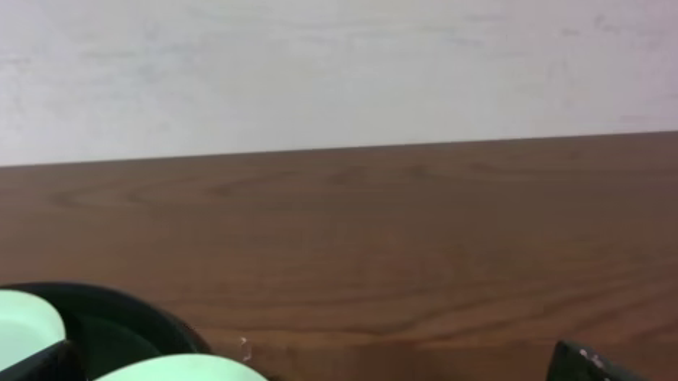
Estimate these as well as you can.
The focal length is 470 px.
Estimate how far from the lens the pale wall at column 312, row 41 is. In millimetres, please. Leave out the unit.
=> 539
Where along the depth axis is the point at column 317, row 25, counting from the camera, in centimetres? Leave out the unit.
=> 53.0
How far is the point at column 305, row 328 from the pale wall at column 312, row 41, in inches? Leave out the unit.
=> 13.3
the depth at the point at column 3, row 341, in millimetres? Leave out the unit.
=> 315
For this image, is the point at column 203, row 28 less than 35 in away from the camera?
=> Yes
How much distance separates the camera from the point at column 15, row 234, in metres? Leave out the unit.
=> 0.457
